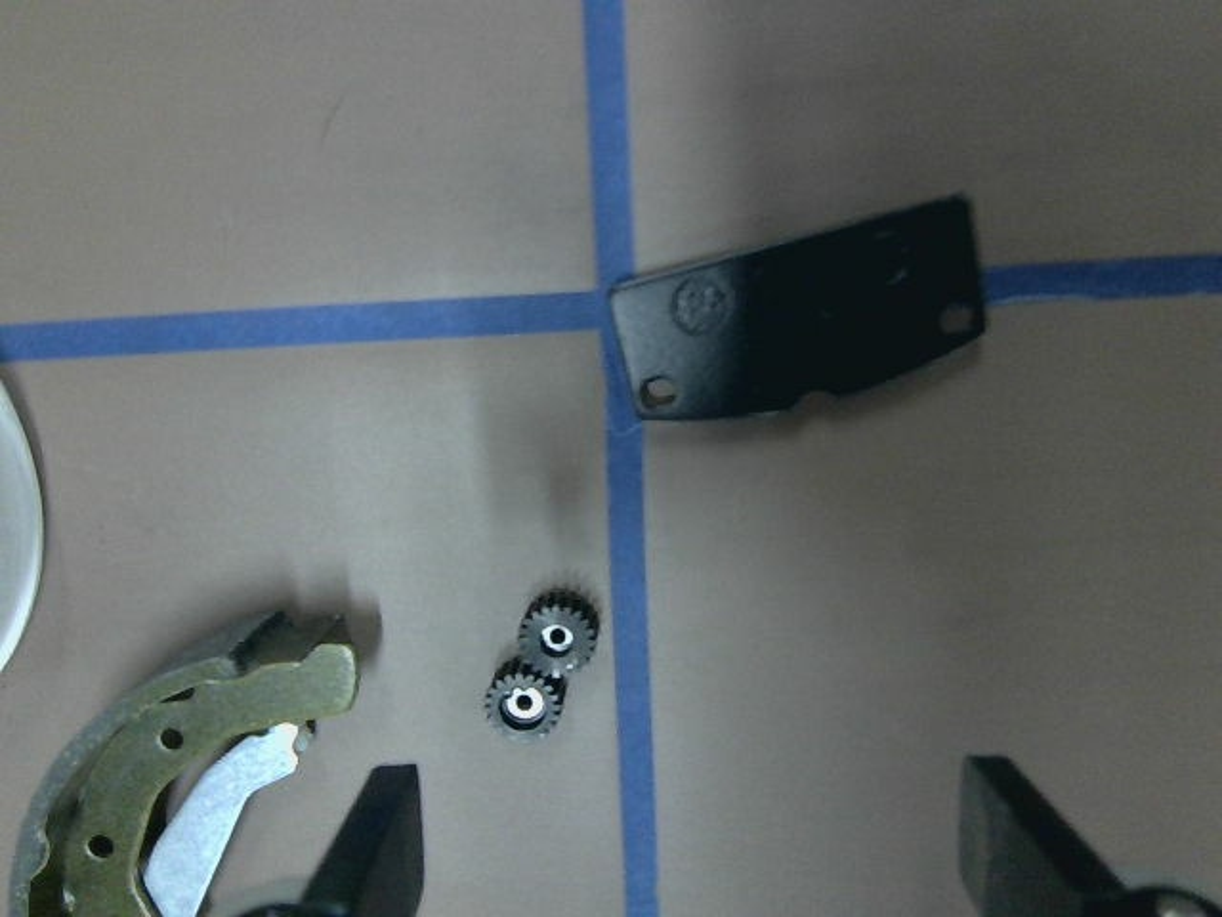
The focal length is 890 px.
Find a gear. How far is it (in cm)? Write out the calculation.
Location: (558, 635)
Edge pixels: (559, 589), (559, 675)
Size in pixels = 675 - 589 = 86 px
Physical size ~ 2.3 cm
Depth = focal length * physical size / size in pixels = 890 * 2.3 / 86 = 23.8 cm
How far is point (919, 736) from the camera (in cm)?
25.1
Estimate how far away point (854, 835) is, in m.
0.258
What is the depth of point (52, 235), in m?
0.230
